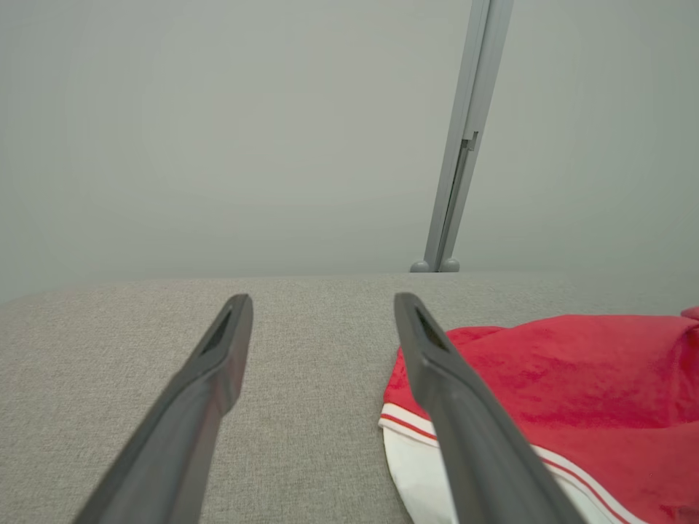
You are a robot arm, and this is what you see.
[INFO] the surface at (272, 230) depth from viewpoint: 69.3 centimeters
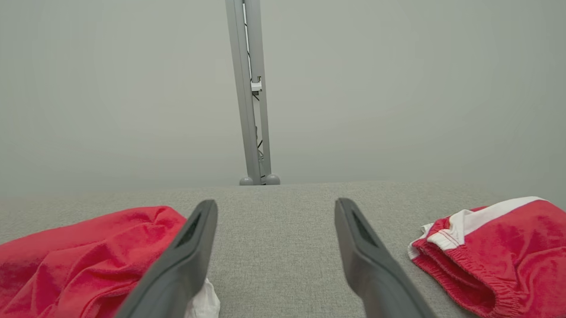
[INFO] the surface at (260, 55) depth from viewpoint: 69.0 centimeters
